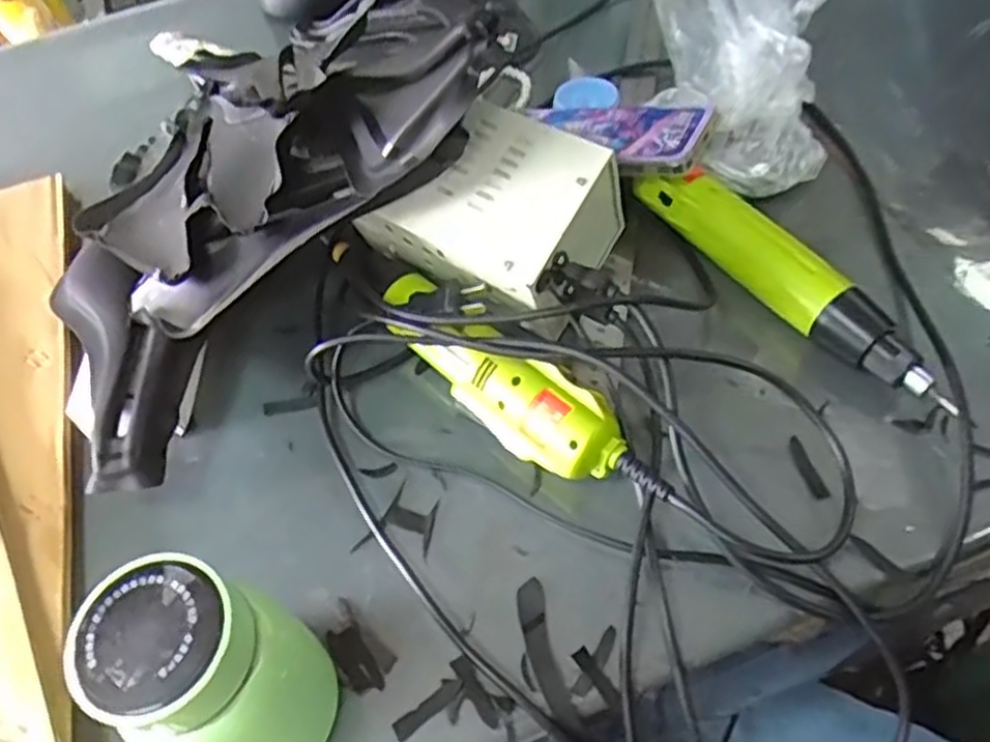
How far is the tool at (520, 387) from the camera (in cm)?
45.2
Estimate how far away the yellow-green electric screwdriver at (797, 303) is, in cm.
48.0
